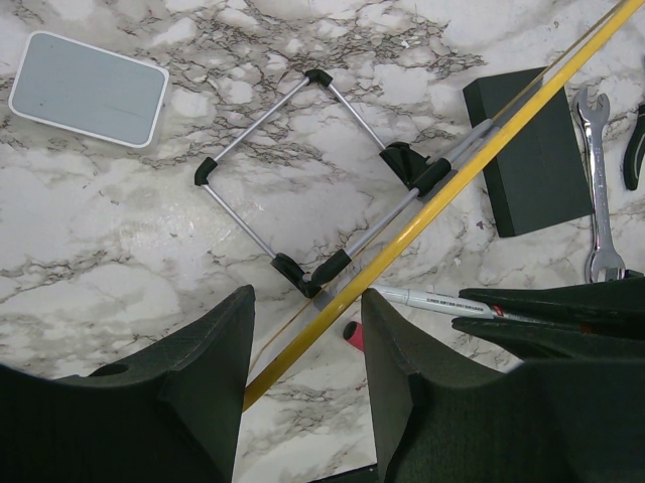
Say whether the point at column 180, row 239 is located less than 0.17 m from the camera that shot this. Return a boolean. False
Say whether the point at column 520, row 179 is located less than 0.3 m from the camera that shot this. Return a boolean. False
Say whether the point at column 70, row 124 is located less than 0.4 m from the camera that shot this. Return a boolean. True
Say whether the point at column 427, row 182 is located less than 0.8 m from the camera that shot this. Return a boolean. True
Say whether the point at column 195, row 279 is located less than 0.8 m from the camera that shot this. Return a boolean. True
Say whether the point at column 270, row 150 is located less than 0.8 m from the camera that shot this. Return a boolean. True
